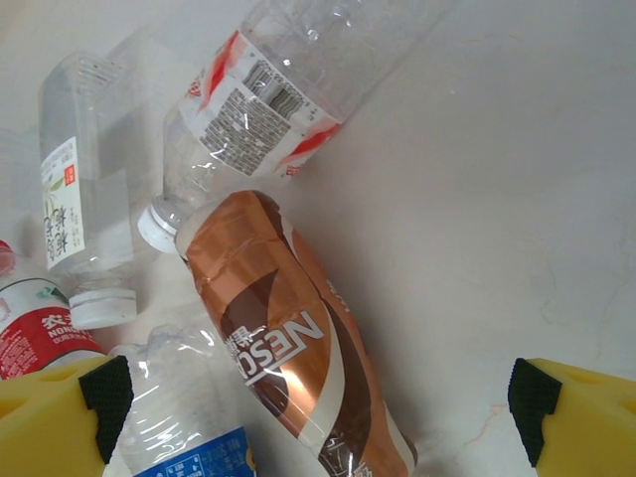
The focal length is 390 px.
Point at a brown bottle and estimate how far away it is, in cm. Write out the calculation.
Location: (288, 330)
Edge pixels: (243, 376), (353, 317)
Size in pixels = √((353 − 243)² + (376 − 317)²) = 125 px
Real size ≈ 5.1 cm
Distance = focal length × real size ÷ size in pixels = 390 × 5.1 ÷ 125 = 15.9 cm
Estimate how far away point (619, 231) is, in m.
0.14
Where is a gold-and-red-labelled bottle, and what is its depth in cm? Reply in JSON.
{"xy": [38, 337], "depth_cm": 26.0}
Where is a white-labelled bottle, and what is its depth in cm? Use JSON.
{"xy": [301, 62], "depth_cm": 15.9}
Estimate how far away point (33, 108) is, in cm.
41.6
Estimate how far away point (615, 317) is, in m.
0.14
